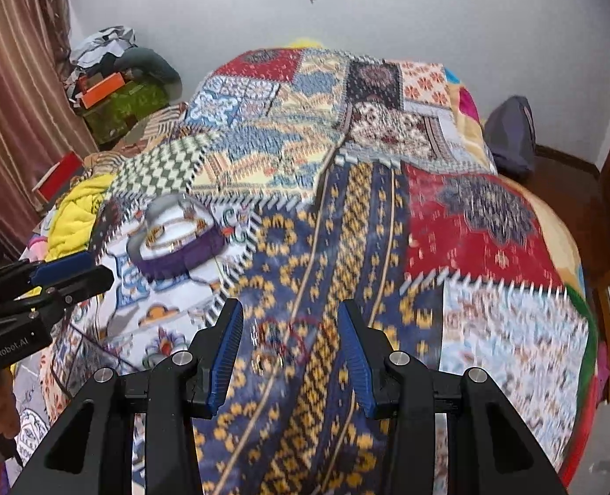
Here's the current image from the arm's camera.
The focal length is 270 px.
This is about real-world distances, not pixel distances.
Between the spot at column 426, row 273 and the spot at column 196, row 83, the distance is one hundred eighty-four centimetres.
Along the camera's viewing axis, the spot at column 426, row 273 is nineteen centimetres out.
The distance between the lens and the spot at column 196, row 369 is seven centimetres.
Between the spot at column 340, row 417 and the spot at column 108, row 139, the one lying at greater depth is the spot at column 108, row 139.
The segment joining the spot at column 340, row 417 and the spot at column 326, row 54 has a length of eighty-four centimetres.
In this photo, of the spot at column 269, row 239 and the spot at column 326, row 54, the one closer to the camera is the spot at column 269, row 239.
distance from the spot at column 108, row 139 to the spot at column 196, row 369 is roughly one hundred ninety-five centimetres
